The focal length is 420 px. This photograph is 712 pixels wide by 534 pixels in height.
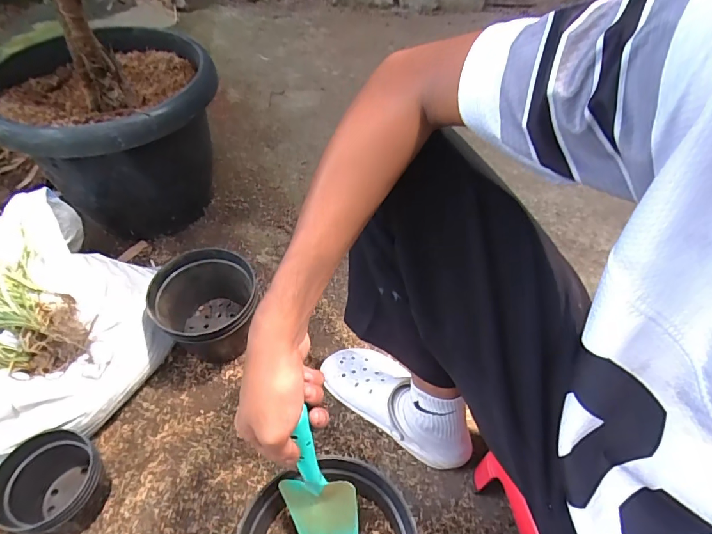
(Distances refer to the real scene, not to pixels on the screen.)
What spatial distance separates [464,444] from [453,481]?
8.2cm

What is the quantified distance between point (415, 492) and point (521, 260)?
0.429 m

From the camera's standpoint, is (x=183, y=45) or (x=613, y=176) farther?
(x=183, y=45)

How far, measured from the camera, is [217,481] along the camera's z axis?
23.63 inches

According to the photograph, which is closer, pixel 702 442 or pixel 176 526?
pixel 702 442

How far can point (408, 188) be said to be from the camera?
41.8 cm

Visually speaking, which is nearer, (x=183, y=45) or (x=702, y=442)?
(x=702, y=442)

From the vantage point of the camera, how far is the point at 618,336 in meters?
0.283

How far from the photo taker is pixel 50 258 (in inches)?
25.43

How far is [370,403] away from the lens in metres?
0.684

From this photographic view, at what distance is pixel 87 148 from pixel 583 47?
72.8 centimetres

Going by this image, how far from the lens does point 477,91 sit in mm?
315

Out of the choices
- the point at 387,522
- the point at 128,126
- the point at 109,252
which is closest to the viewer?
the point at 387,522

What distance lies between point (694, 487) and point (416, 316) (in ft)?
0.908

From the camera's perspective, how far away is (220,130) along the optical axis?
3.865ft

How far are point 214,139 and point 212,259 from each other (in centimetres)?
53.2

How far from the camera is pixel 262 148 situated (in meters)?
1.168

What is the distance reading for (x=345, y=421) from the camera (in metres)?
0.726

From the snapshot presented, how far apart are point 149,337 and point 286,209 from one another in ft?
1.512

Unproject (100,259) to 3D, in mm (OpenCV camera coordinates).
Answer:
(-441, -12, 725)

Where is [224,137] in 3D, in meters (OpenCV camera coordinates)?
(-0.363, -0.356, 1.168)

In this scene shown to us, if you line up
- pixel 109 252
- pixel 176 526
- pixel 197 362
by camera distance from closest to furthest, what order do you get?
1. pixel 176 526
2. pixel 197 362
3. pixel 109 252

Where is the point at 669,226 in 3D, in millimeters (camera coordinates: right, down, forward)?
(173, -23, 237)
